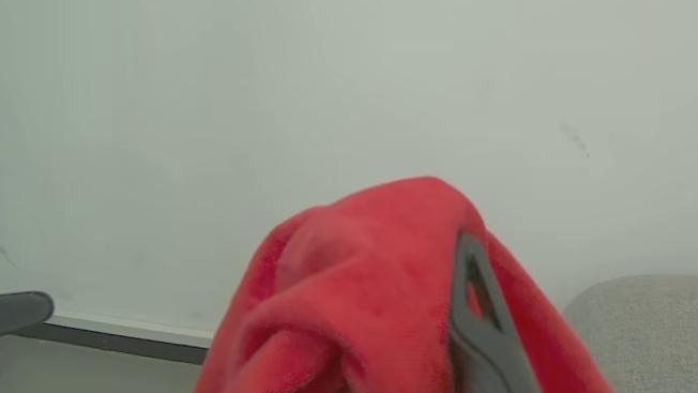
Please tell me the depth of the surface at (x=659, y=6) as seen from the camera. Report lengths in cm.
48.5
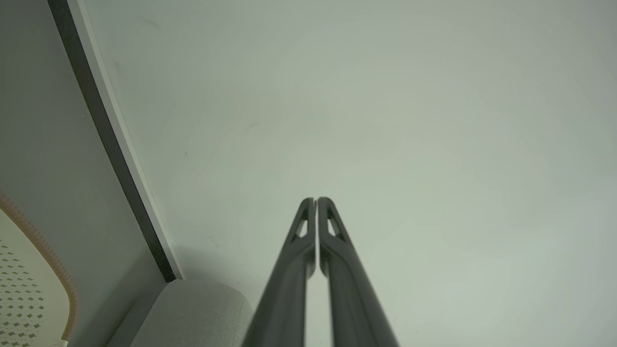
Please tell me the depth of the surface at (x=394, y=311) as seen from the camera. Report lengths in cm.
88.8
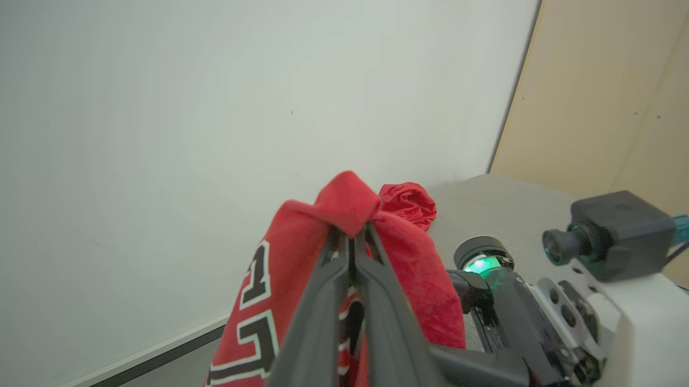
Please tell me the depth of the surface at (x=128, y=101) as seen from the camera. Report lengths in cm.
42.0
